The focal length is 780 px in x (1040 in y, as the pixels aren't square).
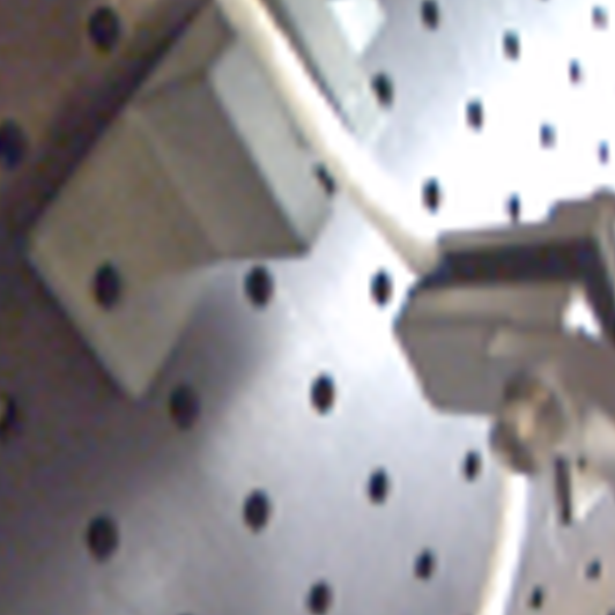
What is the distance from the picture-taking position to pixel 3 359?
4.89 inches

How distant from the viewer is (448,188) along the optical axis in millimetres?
195

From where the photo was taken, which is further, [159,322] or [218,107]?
[159,322]

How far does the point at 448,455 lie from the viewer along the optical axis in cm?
19.6

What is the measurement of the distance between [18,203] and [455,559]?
0.131 metres

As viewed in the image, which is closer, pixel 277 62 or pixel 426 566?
pixel 277 62

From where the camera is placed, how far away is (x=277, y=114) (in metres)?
0.124

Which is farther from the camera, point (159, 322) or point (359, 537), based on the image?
point (359, 537)

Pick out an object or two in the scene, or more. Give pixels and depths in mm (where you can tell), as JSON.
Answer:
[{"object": "cable", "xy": [285, 62]}, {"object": "small metal block fixture", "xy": [196, 174], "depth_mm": 134}]

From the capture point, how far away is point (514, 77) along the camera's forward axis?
0.213 m

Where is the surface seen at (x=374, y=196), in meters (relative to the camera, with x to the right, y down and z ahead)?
(0.011, -0.013, 0.124)

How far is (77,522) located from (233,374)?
3.9 cm

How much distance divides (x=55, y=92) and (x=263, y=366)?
0.193ft

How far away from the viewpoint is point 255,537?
0.158 meters

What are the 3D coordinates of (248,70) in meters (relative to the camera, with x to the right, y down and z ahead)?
(-0.009, -0.028, 0.120)

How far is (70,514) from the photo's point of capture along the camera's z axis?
0.433 ft

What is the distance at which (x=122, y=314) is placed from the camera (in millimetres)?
134

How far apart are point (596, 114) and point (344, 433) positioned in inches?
5.18
